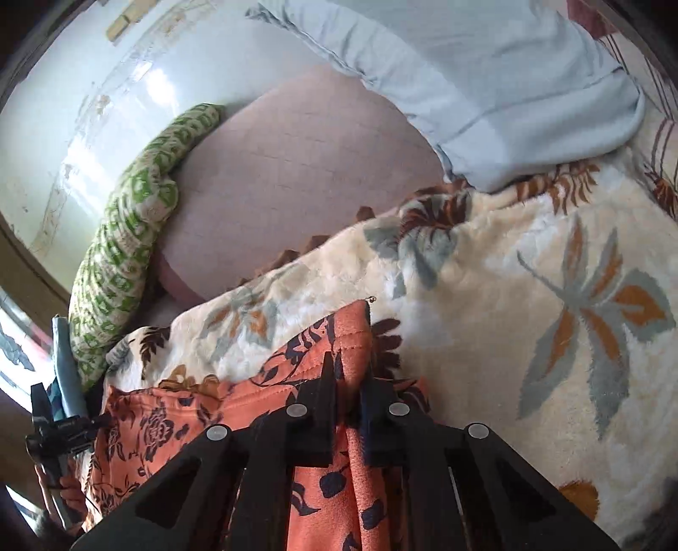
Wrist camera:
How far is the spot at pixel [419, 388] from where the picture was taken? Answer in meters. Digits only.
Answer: 0.139
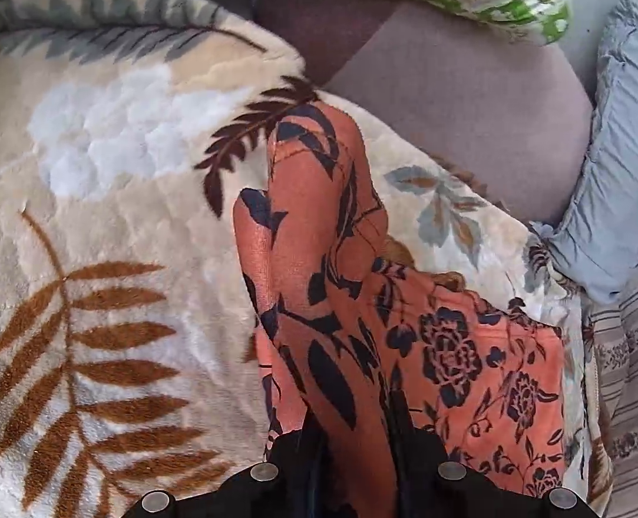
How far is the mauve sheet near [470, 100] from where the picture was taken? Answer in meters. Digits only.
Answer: 0.359
